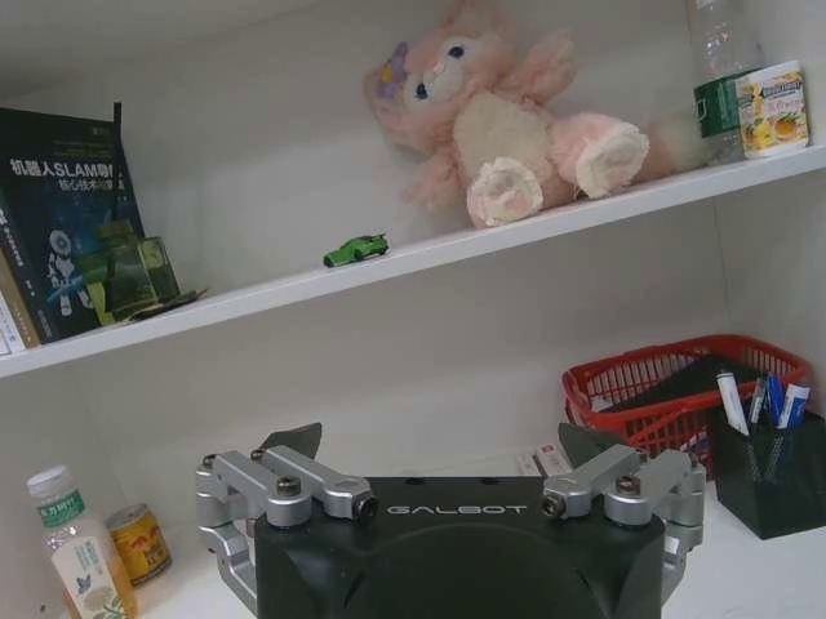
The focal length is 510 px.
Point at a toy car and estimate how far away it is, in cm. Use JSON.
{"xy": [355, 249], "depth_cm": 52.5}
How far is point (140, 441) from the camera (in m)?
0.786
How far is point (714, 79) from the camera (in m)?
0.515
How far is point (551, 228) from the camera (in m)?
0.456
